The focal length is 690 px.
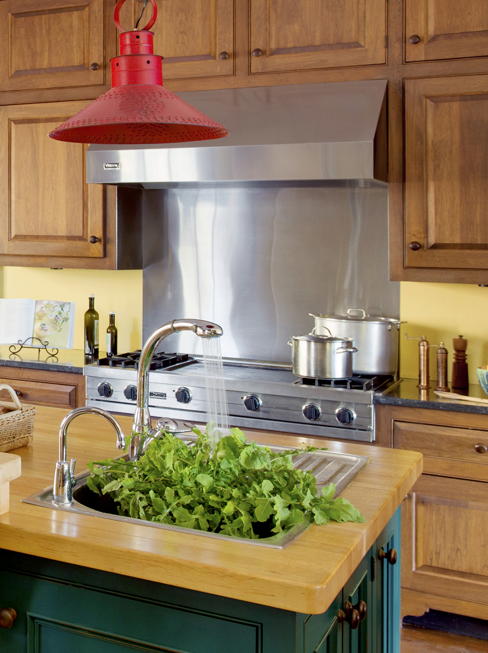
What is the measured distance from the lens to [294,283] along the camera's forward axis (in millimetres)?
3395

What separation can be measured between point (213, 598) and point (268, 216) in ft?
7.91

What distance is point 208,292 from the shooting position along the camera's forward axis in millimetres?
3584

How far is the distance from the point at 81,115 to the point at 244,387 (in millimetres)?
1745

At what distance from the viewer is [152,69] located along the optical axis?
1410 mm

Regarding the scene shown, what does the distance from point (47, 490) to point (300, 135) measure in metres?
1.84

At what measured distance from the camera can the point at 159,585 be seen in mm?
1277

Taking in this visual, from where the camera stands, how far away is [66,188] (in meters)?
3.46

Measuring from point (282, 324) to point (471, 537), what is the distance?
132 cm

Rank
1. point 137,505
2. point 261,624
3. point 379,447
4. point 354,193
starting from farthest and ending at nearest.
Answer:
point 354,193 → point 379,447 → point 137,505 → point 261,624

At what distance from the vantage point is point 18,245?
360cm

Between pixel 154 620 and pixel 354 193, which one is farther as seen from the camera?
pixel 354 193

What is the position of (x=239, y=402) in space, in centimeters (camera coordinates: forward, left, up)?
(295, 2, -32)

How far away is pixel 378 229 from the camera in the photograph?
10.6 feet

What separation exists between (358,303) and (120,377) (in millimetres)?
1168

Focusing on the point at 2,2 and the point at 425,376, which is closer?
the point at 425,376

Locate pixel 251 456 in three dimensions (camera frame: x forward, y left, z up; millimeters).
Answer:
(1456, -15, -273)

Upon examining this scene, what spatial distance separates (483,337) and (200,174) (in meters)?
1.44

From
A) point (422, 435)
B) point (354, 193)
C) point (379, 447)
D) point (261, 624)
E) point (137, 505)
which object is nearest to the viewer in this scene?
point (261, 624)

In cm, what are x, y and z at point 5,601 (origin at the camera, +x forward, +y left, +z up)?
(144, 50, -57)

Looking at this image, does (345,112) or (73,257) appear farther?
(73,257)

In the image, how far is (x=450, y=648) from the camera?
2641 millimetres

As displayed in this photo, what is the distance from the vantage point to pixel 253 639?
1207 millimetres
